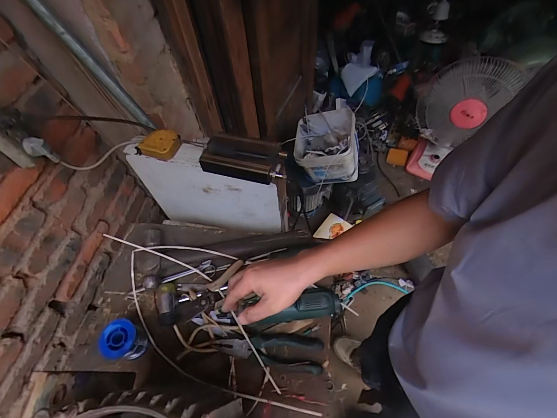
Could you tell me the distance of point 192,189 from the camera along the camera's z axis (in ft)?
2.229

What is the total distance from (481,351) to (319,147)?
0.911 m

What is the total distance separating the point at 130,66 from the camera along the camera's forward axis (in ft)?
2.004

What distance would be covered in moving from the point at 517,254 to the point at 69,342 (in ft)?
3.164

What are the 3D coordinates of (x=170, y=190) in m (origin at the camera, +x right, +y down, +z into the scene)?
(-0.266, -0.046, 0.709)

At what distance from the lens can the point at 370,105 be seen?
152.2 cm

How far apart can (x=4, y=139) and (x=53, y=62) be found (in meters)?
0.229

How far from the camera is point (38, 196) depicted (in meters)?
0.632

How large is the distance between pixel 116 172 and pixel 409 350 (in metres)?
0.856

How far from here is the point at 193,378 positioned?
50.6 centimetres

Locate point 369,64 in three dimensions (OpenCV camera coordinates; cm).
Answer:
(45.5, -72.1, 143.9)

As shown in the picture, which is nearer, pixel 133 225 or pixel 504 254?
pixel 504 254

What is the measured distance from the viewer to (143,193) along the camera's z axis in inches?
38.52

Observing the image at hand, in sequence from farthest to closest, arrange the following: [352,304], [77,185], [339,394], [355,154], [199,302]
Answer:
[352,304] → [339,394] → [355,154] → [77,185] → [199,302]

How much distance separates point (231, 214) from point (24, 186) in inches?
17.21

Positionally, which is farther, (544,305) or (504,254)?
(504,254)

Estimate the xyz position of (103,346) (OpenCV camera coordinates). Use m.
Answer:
(-0.301, 0.236, 0.493)

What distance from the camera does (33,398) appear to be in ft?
0.993

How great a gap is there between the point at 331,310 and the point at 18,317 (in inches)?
26.42

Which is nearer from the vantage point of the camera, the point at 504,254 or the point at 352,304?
the point at 504,254

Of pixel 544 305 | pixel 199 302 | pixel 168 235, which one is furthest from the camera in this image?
pixel 168 235

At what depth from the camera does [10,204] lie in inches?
22.83

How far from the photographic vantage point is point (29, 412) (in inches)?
11.74
